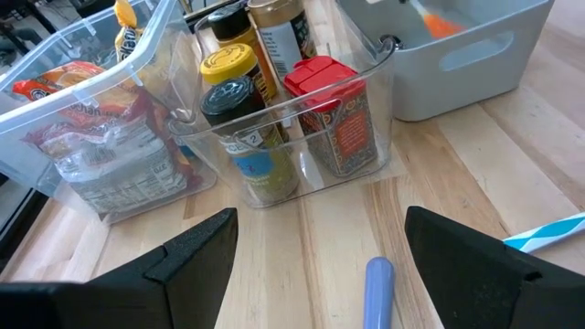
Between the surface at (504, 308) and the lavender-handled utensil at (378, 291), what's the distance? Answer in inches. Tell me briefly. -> About 5.3 inches, straight-line.
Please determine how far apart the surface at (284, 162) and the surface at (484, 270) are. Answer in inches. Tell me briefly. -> About 6.6 inches, straight-line.
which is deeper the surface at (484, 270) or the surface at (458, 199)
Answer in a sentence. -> My answer is the surface at (458, 199).
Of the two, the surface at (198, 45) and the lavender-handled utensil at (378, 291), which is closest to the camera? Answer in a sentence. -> The lavender-handled utensil at (378, 291) is nearer the lens.
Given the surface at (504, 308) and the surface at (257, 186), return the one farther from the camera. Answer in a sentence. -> The surface at (257, 186) sits farther back.
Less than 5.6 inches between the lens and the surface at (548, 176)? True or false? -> False.
